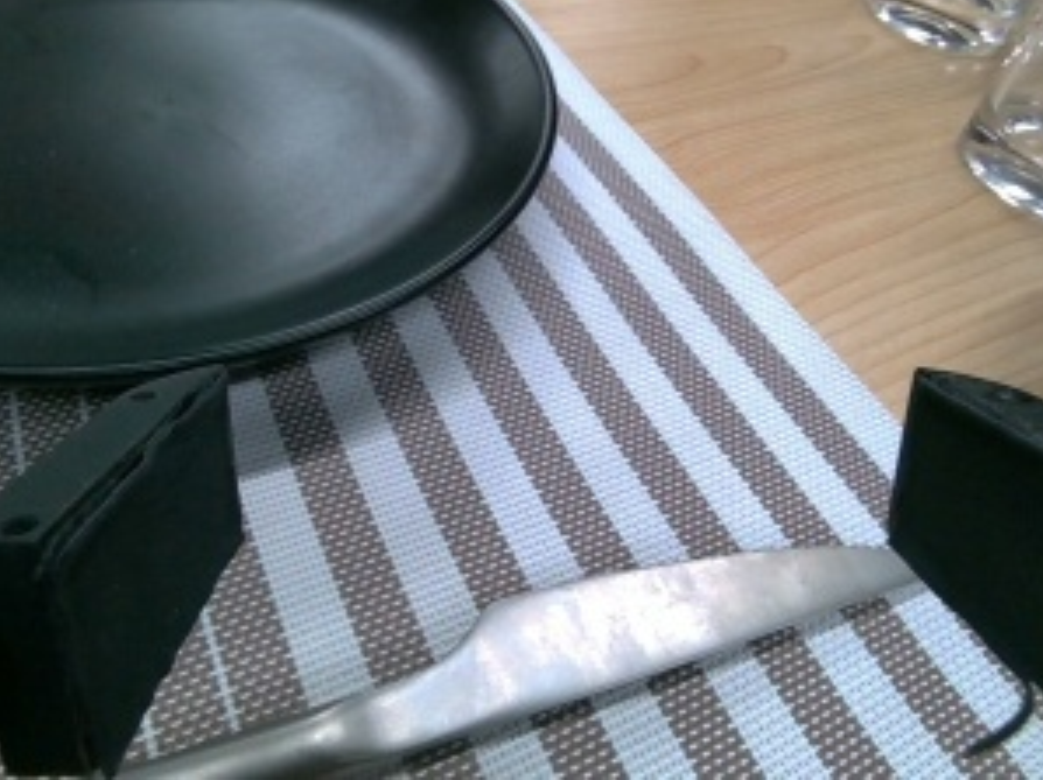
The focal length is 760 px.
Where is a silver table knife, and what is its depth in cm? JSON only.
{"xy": [572, 641], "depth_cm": 13.7}
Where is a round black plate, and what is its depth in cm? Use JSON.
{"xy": [134, 155], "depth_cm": 20.1}
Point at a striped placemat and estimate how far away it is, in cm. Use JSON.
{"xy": [593, 417], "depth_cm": 17.6}
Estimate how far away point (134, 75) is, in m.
0.22
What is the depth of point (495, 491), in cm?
16.0
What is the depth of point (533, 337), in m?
0.19
